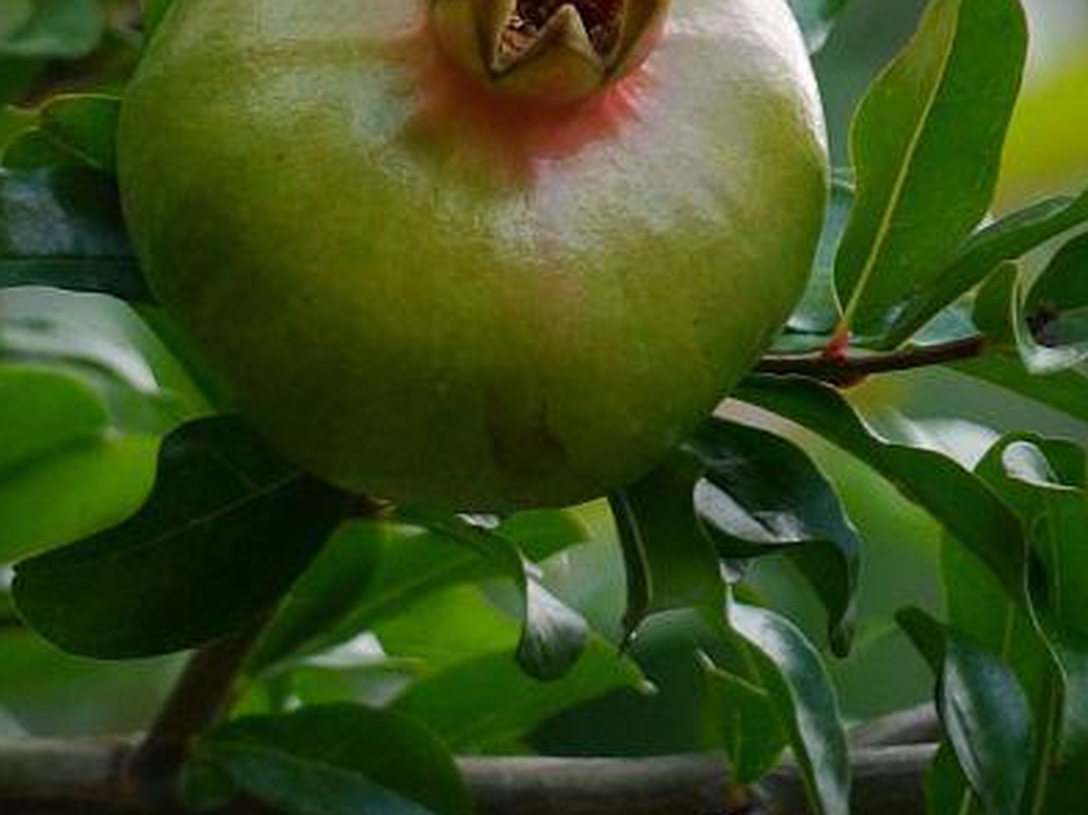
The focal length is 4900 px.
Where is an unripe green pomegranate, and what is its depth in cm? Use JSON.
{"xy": [479, 167], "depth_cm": 44.4}
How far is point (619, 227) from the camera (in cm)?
44.3
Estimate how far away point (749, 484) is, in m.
0.483
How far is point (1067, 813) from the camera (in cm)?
49.0
